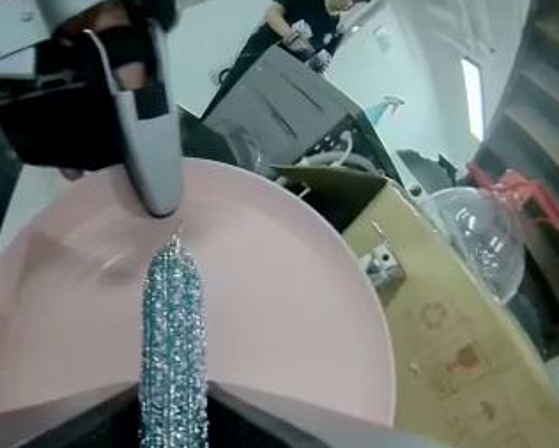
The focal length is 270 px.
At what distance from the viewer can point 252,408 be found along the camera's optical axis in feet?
0.24

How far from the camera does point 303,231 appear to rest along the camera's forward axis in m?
0.20

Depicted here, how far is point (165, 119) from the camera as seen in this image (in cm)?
12.8

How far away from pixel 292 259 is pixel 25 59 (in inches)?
7.70

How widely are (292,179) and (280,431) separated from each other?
24.21 inches

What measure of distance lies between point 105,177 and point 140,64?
0.07 meters

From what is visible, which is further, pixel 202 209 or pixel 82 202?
pixel 202 209

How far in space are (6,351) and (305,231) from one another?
20.5 centimetres

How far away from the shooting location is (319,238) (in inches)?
8.06

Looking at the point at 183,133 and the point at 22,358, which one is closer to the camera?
the point at 22,358

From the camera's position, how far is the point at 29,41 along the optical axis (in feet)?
0.23

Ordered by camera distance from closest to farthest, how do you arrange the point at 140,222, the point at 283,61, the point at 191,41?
the point at 140,222 < the point at 283,61 < the point at 191,41

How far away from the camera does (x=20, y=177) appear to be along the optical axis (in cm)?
15.8

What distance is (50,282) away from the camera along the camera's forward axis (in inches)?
4.02

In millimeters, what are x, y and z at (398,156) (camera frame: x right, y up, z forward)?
(603, 332, 1383)

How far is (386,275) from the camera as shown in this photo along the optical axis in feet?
1.08

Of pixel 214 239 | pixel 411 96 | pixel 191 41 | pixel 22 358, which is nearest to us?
pixel 22 358

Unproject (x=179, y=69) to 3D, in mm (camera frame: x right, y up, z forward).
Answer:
(-696, 1231, 1872)

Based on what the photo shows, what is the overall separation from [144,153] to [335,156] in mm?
629

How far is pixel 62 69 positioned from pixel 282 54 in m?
0.94

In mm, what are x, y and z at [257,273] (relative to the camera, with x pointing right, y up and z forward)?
(-14, -33, 180)

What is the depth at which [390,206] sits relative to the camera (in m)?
0.40

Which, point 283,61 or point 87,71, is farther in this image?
point 283,61
